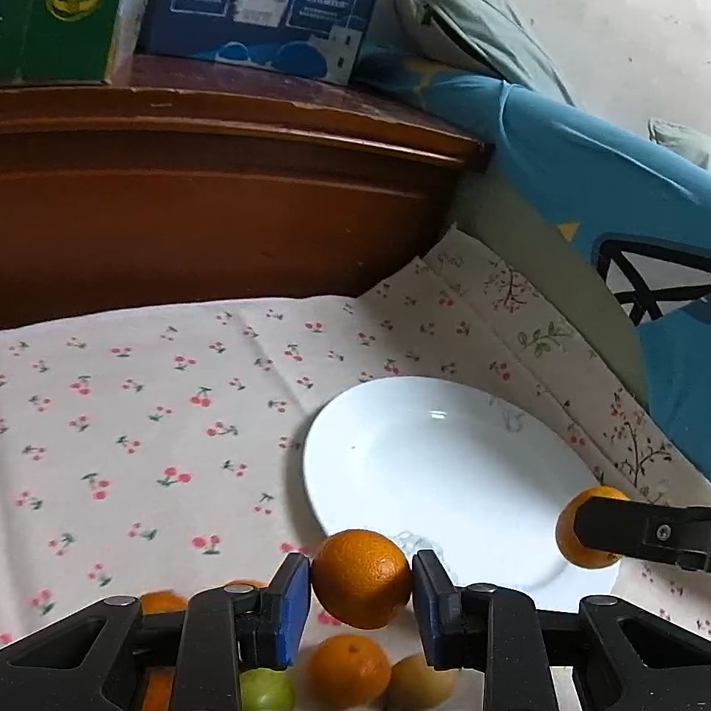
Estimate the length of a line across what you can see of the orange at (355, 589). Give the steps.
Real size ≈ 2.5 cm
Endpoints: (340, 620), (382, 536)
Size in pixels = sqrt((382 - 340)^2 + (620 - 536)^2) = 94 px
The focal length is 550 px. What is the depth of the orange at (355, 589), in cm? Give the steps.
Depth = focal length * real size / size in pixels = 550 * 2.5 / 94 = 14.6 cm
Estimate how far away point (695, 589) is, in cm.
31.0
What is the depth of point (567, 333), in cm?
37.0
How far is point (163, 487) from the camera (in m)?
0.268
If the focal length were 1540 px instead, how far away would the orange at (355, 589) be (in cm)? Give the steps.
Depth = focal length * real size / size in pixels = 1540 * 2.5 / 94 = 41.0 cm
